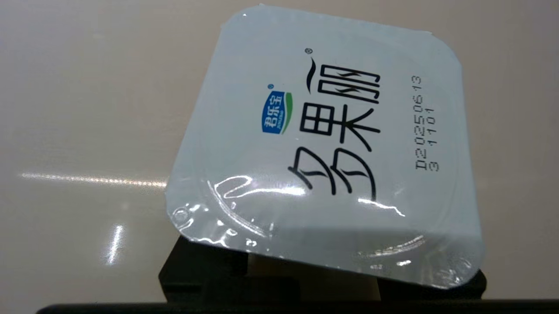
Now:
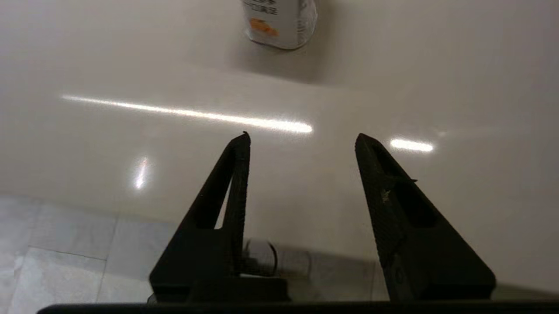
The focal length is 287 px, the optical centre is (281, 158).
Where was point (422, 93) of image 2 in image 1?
out of view
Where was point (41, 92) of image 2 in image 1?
out of view
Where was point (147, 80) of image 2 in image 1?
out of view
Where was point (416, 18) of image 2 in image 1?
out of view
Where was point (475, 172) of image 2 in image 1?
out of view
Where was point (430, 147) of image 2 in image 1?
out of view
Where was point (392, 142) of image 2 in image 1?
out of view
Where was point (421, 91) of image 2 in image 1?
out of view
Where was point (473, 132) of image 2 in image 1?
out of view
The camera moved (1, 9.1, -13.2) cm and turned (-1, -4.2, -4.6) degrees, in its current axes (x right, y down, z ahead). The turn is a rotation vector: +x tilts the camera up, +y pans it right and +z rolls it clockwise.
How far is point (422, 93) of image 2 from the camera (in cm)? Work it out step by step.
In image 1: out of view, so can't triangulate
Depth by eye ≈ 19.8 cm
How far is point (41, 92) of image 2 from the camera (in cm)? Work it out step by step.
In image 1: out of view, so can't triangulate
Depth by eye ≈ 21.8 cm
